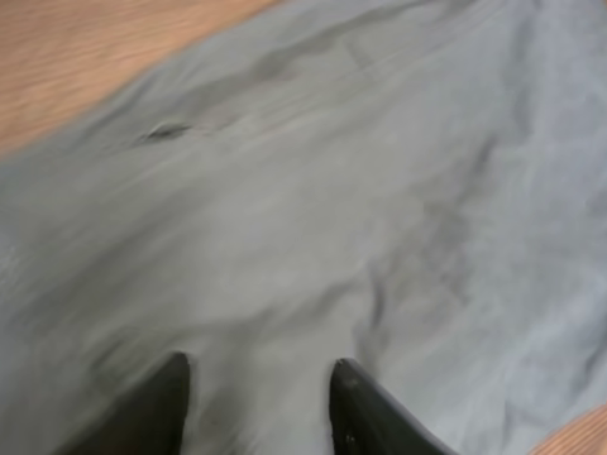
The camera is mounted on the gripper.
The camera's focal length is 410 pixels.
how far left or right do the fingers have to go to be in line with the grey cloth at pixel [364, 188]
My estimate is 2.4 in to the right.

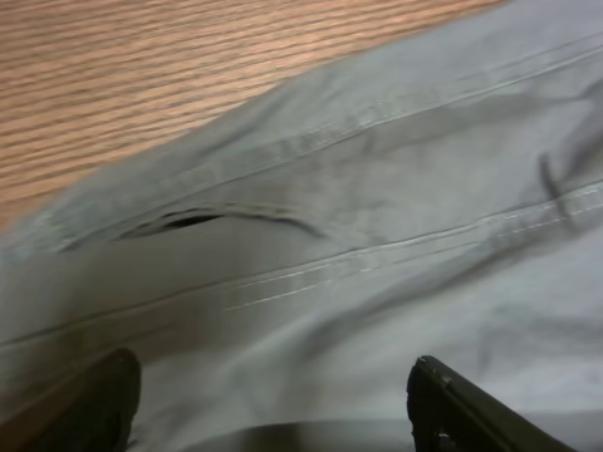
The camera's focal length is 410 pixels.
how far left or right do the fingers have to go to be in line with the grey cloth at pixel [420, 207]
My estimate is 2.6 in to the right.

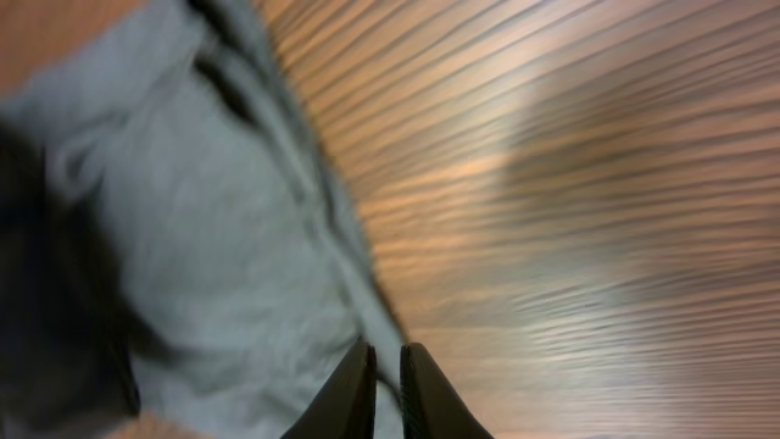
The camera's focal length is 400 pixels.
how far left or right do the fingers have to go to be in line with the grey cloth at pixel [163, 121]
My estimate is 5.9 in to the left.

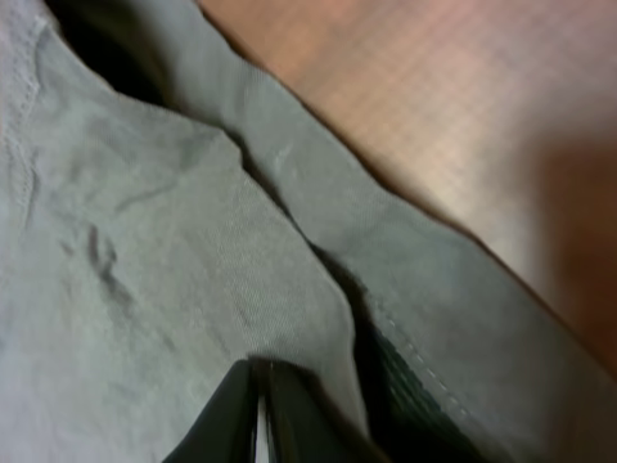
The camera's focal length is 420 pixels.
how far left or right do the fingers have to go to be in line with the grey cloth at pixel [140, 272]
My estimate is 1.5 in to the left.

